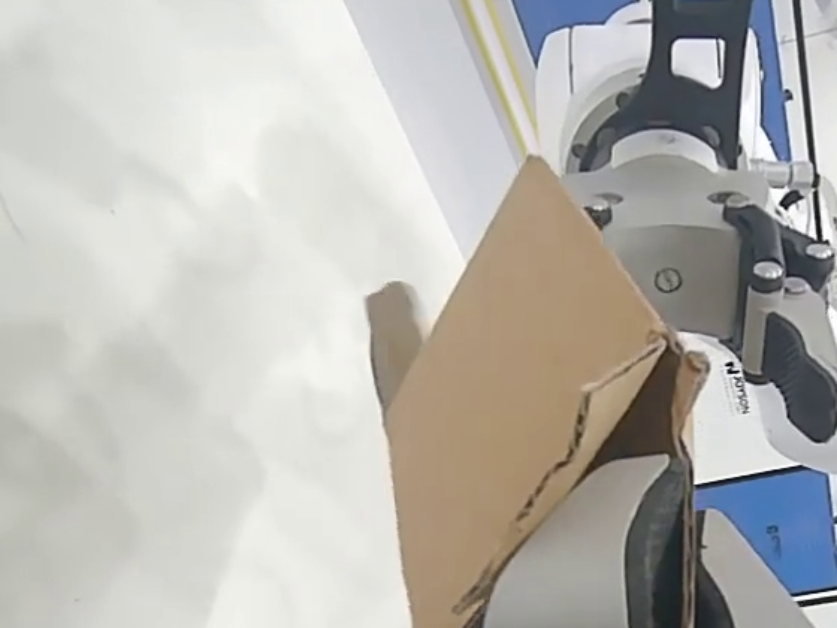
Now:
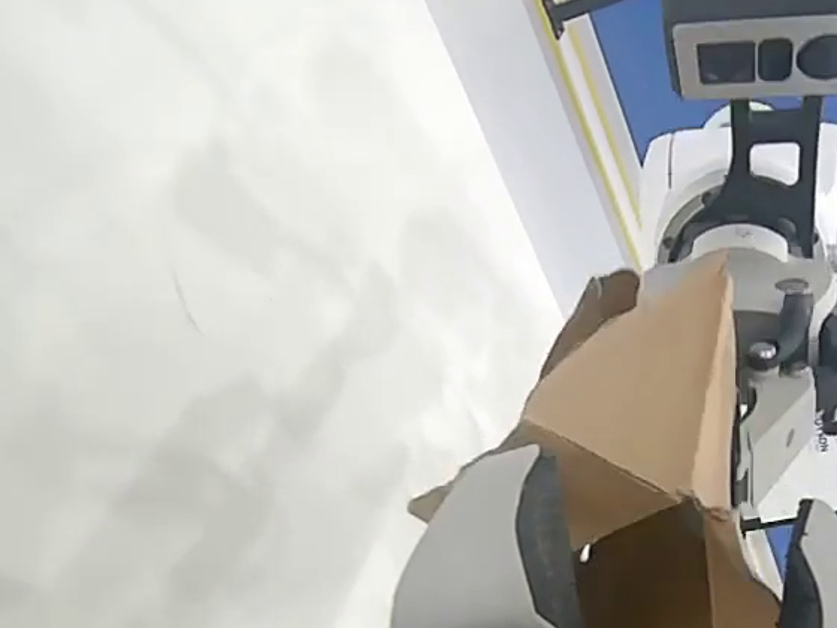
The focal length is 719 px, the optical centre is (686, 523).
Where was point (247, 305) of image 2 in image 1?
[84, 219]
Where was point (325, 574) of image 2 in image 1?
[188, 520]
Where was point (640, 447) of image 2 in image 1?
moved
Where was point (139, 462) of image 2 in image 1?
out of view
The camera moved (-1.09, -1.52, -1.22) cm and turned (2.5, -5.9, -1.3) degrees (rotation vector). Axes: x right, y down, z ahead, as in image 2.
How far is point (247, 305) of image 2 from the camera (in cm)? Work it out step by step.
Same point in image 1: (84, 219)
Lens distortion: too large to triangulate
Estimated depth ≈ 28.6 cm
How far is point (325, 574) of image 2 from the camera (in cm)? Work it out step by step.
Same point in image 1: (188, 520)
Lens distortion: too large to triangulate
Estimated depth ≈ 31.0 cm
